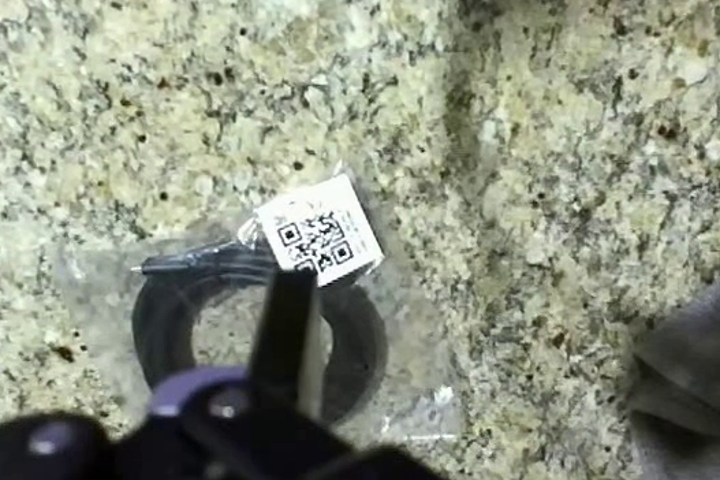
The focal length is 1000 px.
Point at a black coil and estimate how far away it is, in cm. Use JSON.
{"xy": [161, 330], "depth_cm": 54.2}
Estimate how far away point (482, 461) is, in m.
0.589
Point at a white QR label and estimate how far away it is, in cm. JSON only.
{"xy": [336, 226], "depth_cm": 51.0}
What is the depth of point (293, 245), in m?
0.506
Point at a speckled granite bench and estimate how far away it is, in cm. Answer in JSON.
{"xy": [49, 62], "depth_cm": 50.3}
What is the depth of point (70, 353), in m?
0.574
